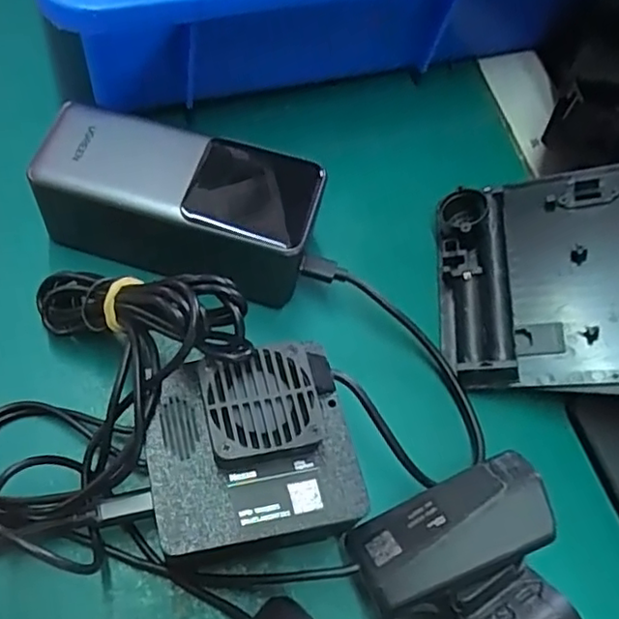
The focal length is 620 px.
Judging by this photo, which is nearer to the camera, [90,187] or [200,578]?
[200,578]

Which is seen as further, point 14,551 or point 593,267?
point 593,267

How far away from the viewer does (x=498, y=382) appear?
0.289 m

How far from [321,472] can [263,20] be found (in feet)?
0.682

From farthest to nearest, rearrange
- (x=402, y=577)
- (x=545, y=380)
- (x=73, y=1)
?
1. (x=545, y=380)
2. (x=73, y=1)
3. (x=402, y=577)

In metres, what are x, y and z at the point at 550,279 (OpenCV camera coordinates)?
(0.106, -0.012, 0.306)

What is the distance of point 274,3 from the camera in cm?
28.7

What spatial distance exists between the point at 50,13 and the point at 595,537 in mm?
321

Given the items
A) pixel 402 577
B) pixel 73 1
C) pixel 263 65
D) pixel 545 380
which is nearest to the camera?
pixel 402 577

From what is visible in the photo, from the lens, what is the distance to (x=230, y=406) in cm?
21.5

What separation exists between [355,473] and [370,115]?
219mm

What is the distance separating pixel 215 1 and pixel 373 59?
0.120 m

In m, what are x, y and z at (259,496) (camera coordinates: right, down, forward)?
(-0.019, 0.067, 0.214)

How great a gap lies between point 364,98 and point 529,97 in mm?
105

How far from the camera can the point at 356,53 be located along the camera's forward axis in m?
0.354

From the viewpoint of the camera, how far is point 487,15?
0.363 meters

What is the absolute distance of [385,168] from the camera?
13.94 inches

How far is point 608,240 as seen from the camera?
1.019ft

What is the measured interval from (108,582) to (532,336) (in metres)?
0.211

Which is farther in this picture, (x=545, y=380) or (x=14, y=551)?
(x=545, y=380)

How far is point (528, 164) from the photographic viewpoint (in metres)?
0.382

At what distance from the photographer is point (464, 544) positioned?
220 mm

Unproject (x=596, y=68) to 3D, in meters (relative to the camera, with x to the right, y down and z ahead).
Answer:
(0.129, -0.111, 0.325)
